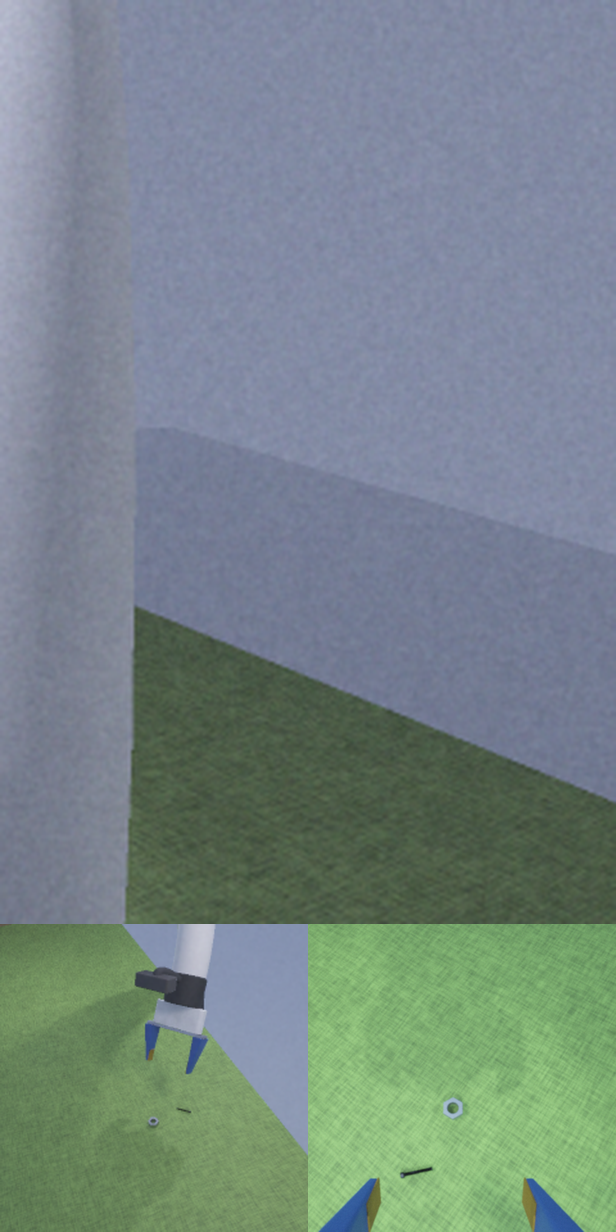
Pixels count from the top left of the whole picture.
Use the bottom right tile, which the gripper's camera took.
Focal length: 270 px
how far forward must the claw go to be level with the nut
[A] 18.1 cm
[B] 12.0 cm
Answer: [B]
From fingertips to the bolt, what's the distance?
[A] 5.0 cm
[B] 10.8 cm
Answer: [B]
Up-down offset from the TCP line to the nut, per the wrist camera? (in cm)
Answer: Up by 1.2 cm.
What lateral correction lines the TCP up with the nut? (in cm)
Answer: Left by 0.3 cm.
